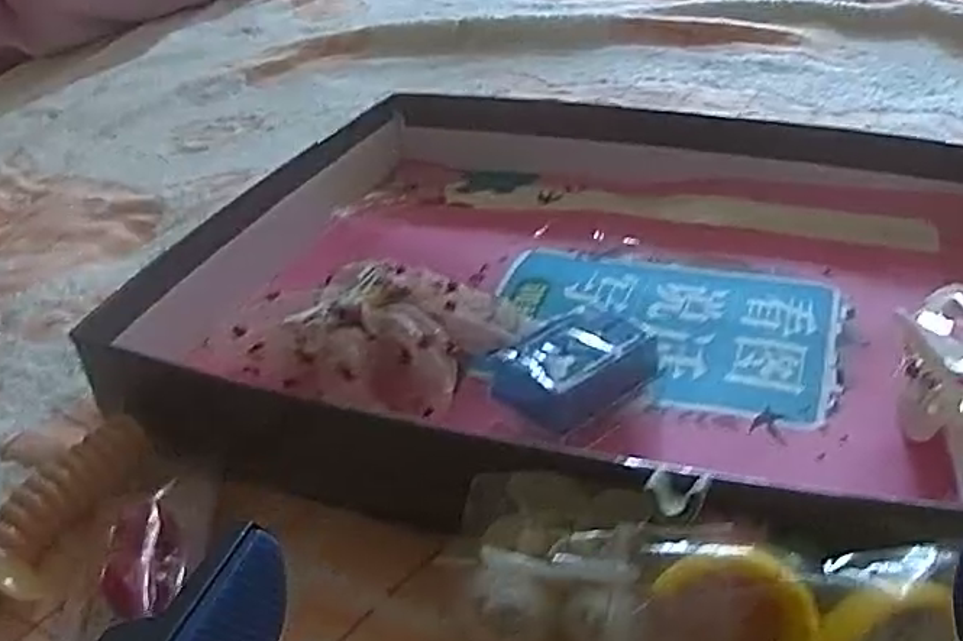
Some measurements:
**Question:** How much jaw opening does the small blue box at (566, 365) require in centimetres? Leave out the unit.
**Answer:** 4.5

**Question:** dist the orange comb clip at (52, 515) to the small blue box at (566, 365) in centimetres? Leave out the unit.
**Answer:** 15.2

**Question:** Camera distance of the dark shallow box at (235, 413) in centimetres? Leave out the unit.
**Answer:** 22.2

